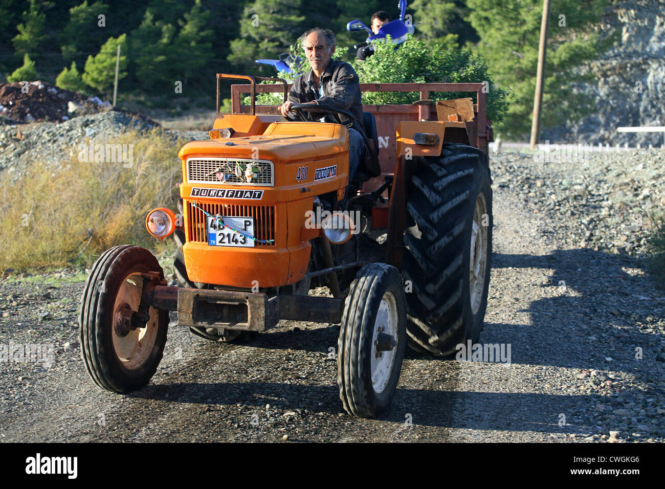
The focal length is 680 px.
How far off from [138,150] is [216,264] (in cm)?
742

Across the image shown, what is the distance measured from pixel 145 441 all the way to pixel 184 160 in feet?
5.52

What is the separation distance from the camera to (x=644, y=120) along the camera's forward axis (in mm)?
39906

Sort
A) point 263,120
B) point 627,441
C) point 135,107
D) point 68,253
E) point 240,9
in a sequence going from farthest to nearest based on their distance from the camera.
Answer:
point 240,9
point 135,107
point 68,253
point 263,120
point 627,441

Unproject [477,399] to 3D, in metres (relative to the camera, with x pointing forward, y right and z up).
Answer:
(4.54, 0.97, -1.03)

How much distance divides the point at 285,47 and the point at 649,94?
71.3 ft

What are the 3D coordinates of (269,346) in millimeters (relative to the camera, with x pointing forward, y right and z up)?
(5602, -520, -837)

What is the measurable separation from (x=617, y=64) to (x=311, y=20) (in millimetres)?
18722

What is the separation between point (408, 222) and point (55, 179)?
704 centimetres

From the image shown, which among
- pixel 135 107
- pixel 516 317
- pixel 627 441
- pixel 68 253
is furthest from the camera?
pixel 135 107

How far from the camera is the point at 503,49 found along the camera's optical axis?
27.9m

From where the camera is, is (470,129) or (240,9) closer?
(470,129)

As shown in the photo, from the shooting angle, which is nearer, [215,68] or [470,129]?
[470,129]

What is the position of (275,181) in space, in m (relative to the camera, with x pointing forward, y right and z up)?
(4.01, -0.33, 0.37)

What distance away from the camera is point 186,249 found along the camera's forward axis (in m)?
4.25

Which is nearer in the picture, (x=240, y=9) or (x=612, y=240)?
(x=612, y=240)

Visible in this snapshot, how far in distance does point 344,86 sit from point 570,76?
25985 mm

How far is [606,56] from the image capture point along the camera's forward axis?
1578 inches

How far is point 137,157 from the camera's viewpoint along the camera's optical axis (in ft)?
34.9

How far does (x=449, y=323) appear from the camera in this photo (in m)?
4.89

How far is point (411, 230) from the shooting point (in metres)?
4.91

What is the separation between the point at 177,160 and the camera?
1152cm

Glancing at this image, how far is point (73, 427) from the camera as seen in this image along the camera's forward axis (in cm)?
399
